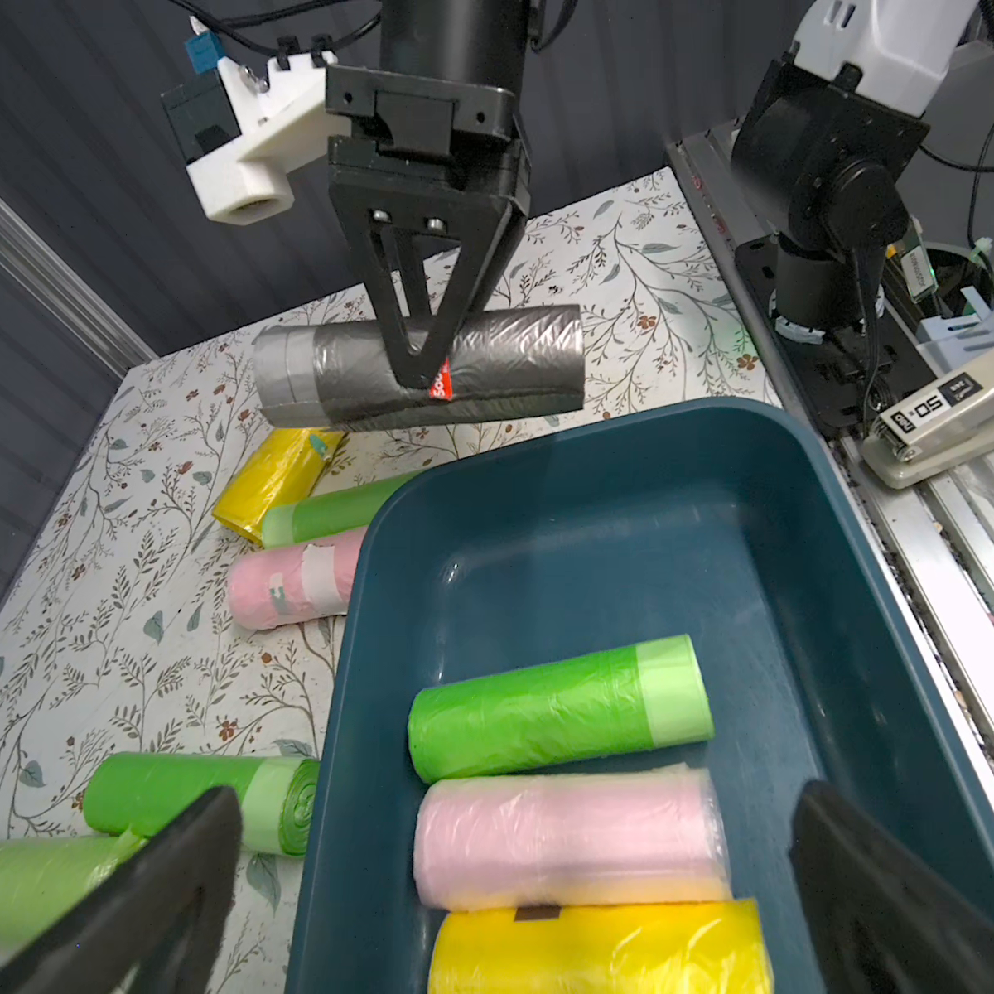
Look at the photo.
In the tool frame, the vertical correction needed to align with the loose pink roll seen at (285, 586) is 13 cm down.
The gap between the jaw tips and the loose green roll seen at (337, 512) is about 33 cm.
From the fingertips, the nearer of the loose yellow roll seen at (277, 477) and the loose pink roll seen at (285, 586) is the loose pink roll.
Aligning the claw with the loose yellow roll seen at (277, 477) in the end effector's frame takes 18 cm left and 10 cm down.
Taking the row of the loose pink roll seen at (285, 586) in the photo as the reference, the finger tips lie below it.
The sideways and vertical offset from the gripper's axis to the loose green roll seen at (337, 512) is 12 cm left and 10 cm down.
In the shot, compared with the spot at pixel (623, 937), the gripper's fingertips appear higher.
